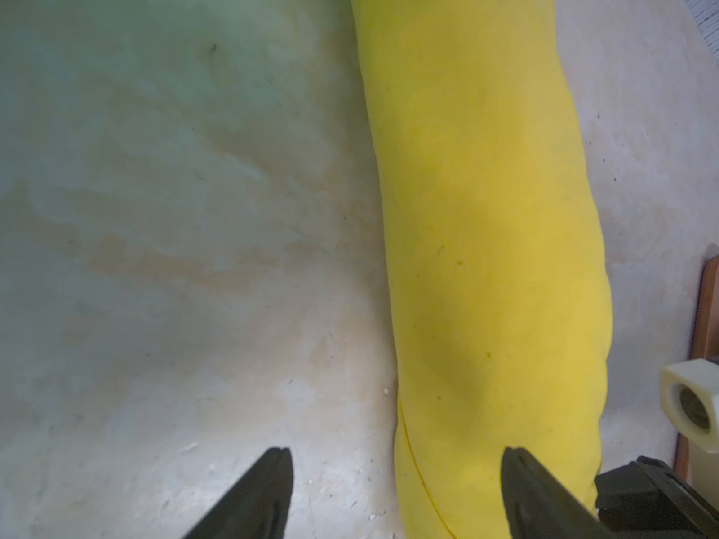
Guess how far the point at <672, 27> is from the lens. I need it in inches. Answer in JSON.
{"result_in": 12}

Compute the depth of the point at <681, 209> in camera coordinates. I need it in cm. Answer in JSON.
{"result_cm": 32}

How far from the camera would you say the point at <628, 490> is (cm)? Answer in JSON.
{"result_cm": 15}

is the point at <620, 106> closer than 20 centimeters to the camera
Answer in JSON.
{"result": false}

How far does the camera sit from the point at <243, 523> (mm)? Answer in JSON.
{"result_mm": 66}

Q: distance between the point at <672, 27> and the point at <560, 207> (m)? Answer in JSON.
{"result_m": 0.38}

